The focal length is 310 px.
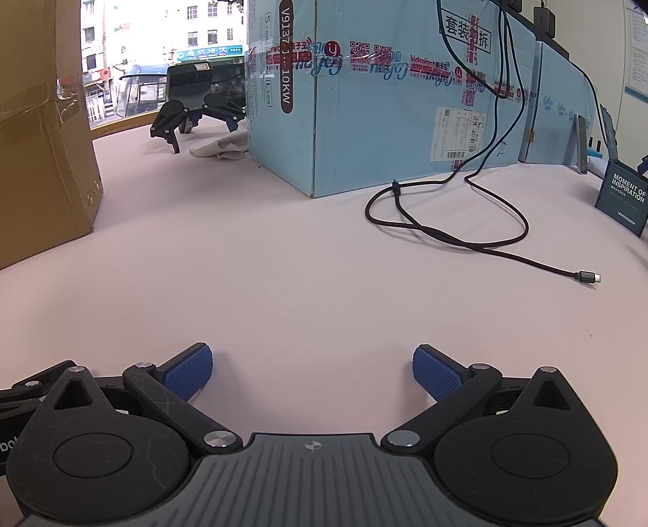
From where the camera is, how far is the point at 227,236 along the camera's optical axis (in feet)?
0.82

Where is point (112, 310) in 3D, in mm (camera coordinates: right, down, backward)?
(-141, 31, -173)

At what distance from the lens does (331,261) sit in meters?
0.23

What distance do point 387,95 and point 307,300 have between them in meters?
0.23

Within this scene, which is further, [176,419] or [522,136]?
[522,136]

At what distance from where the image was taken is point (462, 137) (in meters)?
0.39

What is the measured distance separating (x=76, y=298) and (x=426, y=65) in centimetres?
41.2

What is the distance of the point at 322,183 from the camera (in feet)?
1.01

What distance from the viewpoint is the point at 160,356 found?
0.15 meters

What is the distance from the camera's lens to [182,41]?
269.0 cm

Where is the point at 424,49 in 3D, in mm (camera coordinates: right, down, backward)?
(116, -241, -279)

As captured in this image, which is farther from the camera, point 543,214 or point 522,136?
point 522,136

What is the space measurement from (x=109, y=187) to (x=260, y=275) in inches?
12.49

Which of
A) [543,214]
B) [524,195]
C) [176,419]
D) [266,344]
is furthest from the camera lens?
[524,195]

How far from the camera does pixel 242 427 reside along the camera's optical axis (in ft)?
0.40

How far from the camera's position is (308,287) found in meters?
0.20

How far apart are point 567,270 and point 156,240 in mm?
381

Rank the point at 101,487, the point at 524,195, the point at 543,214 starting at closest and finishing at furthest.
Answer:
the point at 101,487
the point at 543,214
the point at 524,195

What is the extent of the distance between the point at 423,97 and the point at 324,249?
0.23 metres

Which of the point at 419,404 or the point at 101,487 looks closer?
the point at 101,487

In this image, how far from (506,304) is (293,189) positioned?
0.785 ft

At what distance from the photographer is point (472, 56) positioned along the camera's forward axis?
0.32 metres

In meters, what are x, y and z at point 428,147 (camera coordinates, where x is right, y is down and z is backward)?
(0.133, -0.147, -0.363)
